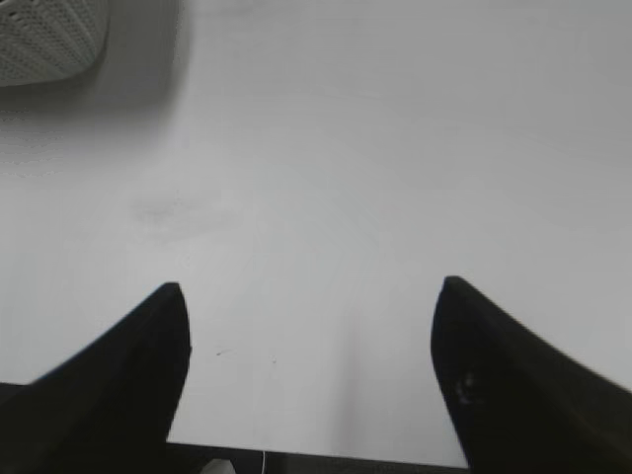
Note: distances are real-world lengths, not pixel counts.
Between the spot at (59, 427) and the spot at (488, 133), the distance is 0.31 metres.
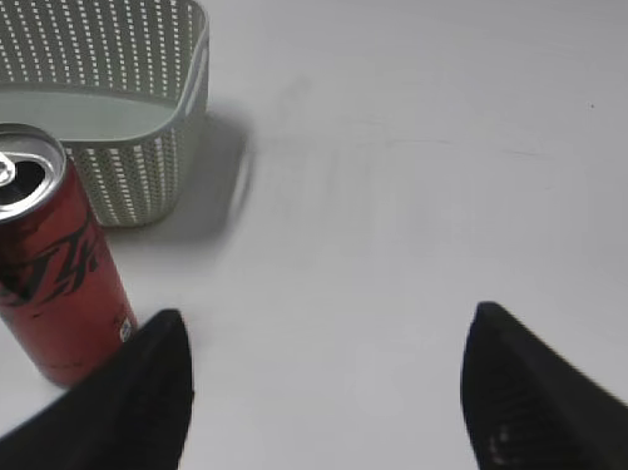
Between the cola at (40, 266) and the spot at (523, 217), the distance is 0.29 metres.
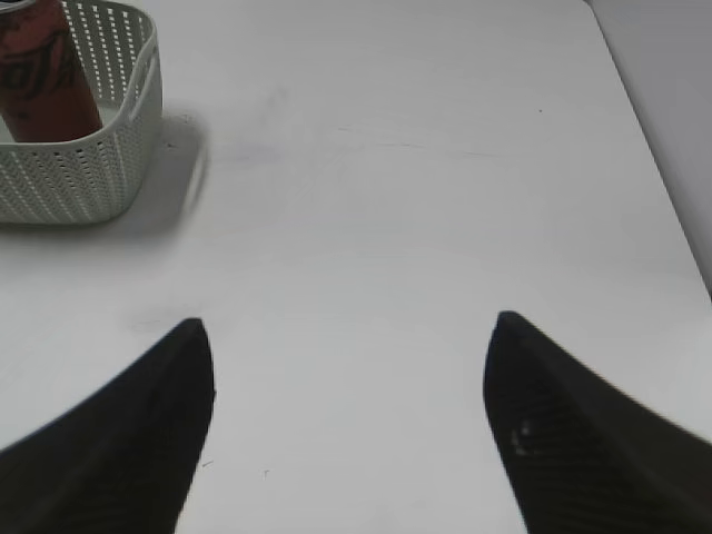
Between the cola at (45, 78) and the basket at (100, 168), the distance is 0.06 metres.
